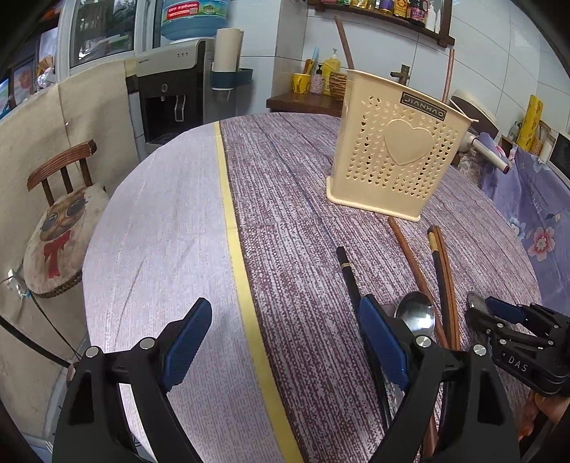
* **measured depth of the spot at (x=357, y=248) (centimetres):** 20.6
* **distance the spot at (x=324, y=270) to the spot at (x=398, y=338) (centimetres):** 11.2
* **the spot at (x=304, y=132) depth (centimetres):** 42.2
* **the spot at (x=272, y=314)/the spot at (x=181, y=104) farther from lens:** spot at (x=181, y=104)
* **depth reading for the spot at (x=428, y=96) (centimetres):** 13.9
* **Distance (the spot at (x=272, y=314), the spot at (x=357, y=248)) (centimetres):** 10.6
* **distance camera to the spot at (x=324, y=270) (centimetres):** 18.4
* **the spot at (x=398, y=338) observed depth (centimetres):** 7.4
